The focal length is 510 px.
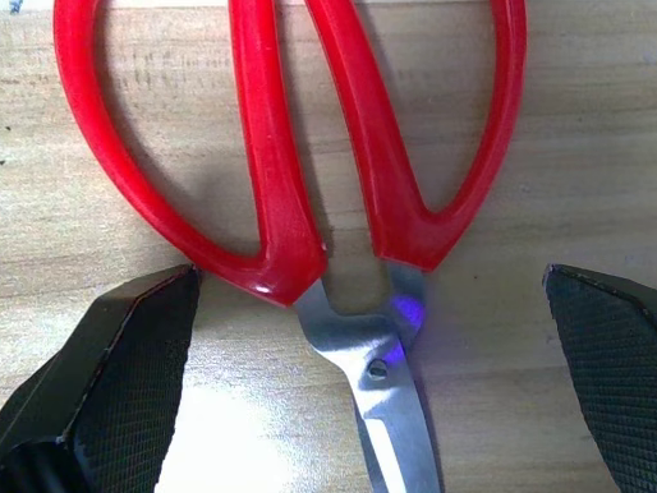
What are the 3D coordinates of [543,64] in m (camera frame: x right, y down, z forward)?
(0.049, -0.042, 0.113)

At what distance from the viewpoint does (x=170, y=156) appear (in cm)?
10.7

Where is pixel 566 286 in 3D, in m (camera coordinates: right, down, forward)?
(0.045, 0.008, 0.095)

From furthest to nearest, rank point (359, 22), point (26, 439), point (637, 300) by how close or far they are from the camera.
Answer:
point (359, 22), point (637, 300), point (26, 439)

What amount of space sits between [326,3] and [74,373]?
82 millimetres

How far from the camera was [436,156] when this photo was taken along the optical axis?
0.368 ft

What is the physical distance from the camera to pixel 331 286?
0.110 meters

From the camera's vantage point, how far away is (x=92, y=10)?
0.100 meters

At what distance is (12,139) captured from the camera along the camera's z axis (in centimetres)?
10.4

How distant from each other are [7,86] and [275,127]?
5.7 cm

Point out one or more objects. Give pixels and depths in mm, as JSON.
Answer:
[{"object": "red-handled scissors", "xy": [270, 148], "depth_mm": 102}]

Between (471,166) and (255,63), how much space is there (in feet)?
0.168

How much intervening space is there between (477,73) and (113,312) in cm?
9.0

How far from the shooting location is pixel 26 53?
0.103 m

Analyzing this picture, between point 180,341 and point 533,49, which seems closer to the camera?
point 180,341

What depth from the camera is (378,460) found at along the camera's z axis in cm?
11.1

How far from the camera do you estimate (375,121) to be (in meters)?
0.104

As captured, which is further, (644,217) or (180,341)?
(644,217)
